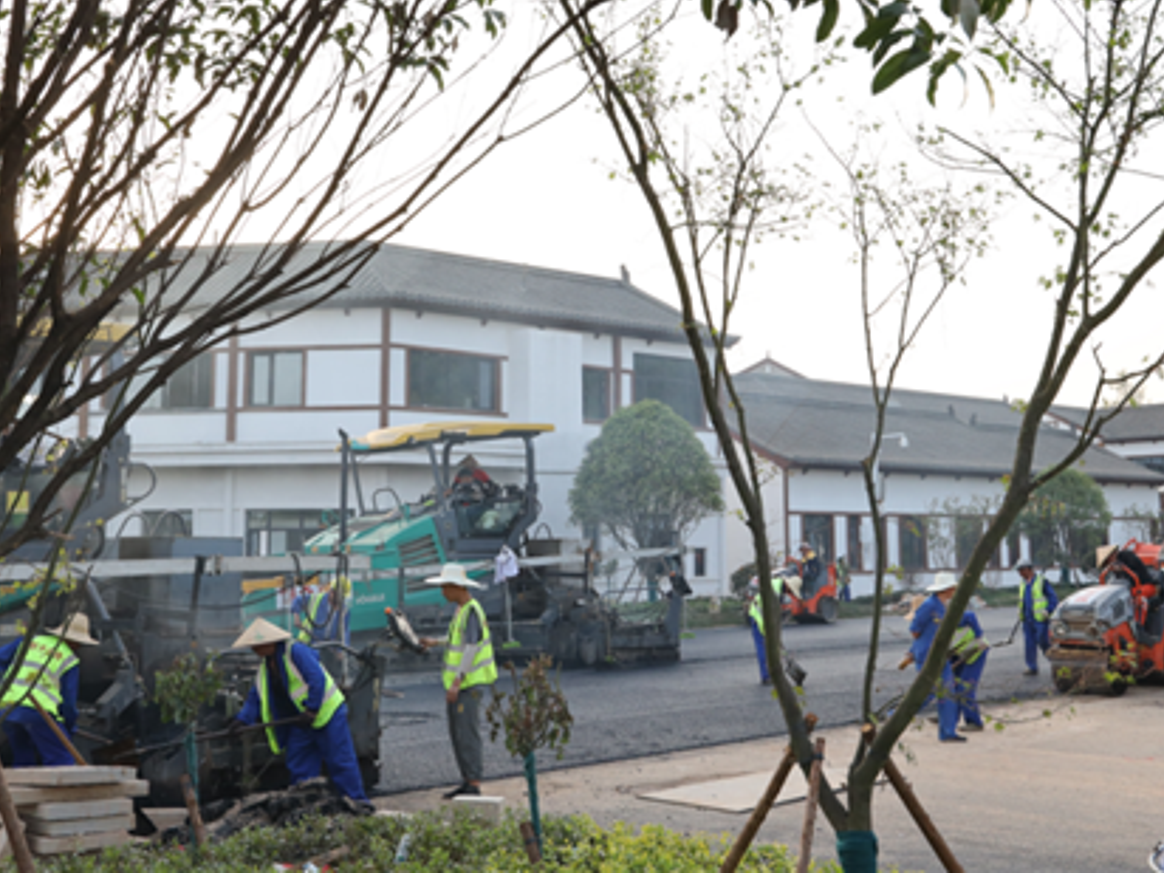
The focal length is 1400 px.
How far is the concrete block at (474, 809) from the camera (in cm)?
827.3
